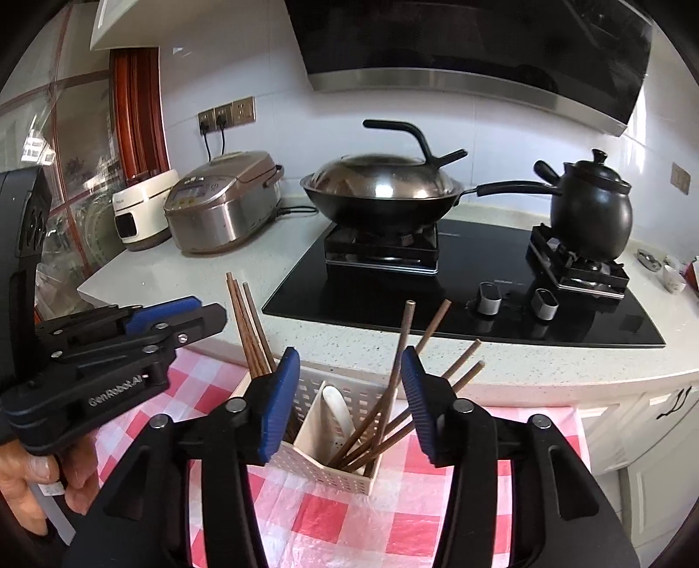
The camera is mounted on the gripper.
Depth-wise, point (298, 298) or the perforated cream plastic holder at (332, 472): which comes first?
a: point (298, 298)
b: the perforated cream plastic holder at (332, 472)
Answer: b: the perforated cream plastic holder at (332, 472)
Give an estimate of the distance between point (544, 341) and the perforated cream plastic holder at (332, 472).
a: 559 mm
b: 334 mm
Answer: b: 334 mm
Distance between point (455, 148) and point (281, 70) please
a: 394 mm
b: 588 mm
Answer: b: 588 mm
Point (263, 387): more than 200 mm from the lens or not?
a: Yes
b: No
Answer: b: No
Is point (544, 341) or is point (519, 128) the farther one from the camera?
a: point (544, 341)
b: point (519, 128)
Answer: b: point (519, 128)
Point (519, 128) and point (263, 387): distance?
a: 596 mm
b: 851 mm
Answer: b: 851 mm
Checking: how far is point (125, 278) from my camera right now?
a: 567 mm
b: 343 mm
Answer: a: 567 mm
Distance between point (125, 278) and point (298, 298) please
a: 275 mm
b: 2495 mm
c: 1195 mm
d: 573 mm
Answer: d: 573 mm
